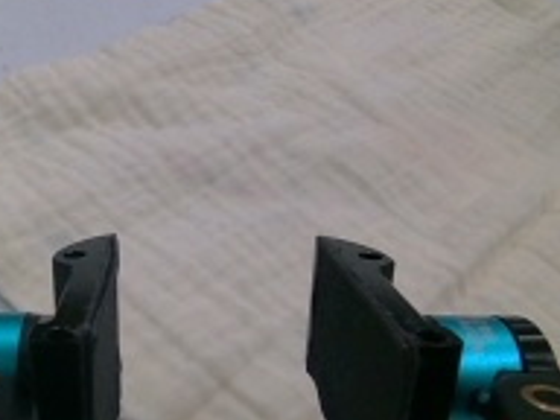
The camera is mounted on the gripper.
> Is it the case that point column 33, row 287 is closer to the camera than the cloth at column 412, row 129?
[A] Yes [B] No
[A] Yes
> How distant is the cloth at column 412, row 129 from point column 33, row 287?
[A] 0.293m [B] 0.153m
[B] 0.153m
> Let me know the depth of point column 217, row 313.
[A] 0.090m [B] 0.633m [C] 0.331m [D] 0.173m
[D] 0.173m
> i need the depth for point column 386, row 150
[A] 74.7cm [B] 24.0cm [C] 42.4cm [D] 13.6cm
[B] 24.0cm
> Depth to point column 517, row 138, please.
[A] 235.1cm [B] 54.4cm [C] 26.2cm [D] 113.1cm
[C] 26.2cm
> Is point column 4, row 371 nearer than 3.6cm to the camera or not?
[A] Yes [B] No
[B] No
